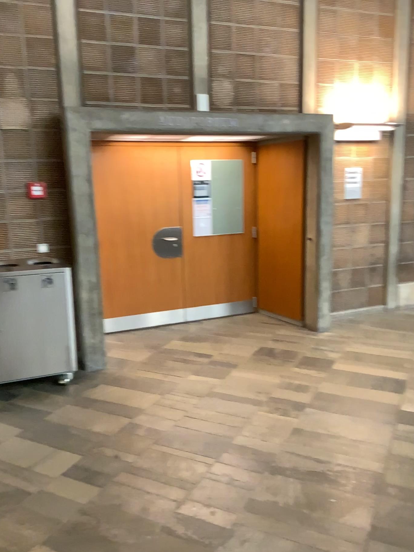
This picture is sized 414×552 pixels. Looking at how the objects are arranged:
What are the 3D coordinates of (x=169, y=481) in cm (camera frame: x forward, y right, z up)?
(269, -21, -114)

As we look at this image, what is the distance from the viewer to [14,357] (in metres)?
3.83

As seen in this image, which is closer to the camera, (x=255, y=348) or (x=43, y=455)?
(x=43, y=455)

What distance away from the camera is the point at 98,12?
13.7ft

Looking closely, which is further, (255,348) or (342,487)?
(255,348)

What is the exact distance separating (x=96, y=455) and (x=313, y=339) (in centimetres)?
273

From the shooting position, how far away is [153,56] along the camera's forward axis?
442 centimetres

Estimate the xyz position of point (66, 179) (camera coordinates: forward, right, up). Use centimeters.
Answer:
(430, -125, 86)

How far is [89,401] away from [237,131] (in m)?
2.77

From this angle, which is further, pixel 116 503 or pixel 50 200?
pixel 50 200

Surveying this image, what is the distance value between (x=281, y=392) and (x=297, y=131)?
258cm

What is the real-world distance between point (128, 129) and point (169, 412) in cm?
241

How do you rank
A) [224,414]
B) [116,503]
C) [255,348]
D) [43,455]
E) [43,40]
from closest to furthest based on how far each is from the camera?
[116,503], [43,455], [224,414], [43,40], [255,348]

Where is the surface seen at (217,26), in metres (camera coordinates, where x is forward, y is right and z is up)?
(4.60, 0.10, 2.38)

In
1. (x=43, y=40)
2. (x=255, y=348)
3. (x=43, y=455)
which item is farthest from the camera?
(x=255, y=348)

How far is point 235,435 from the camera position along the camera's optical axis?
3.16 metres

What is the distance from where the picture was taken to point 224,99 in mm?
4735

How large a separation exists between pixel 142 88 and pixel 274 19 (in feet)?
5.07

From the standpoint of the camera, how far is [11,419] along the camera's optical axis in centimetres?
343

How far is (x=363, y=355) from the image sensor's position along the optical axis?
4501 millimetres

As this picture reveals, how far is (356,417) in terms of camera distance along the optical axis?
3.34 meters

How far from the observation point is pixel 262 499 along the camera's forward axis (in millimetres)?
2524

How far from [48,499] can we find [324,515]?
1.42 meters
